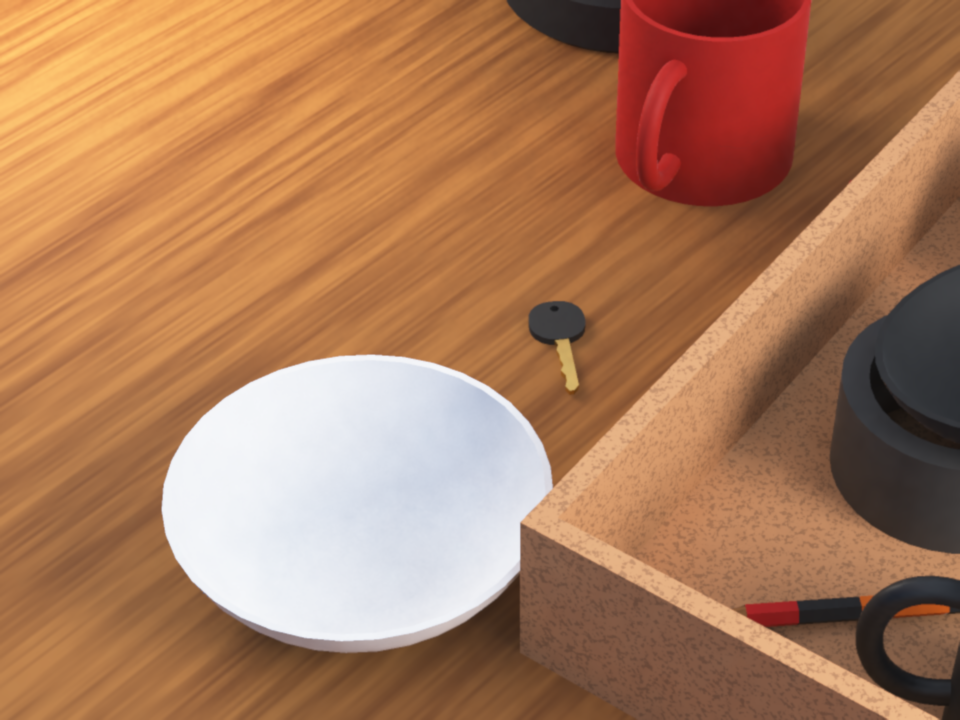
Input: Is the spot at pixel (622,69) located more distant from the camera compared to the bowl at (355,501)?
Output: yes
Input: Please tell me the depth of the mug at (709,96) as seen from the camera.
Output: around 956 mm
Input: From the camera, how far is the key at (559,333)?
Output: around 930 mm
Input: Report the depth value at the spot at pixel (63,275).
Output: around 969 mm
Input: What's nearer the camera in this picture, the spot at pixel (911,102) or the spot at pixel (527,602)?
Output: the spot at pixel (527,602)
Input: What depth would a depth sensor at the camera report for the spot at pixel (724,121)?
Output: around 965 mm
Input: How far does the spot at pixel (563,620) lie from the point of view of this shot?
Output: around 770 mm
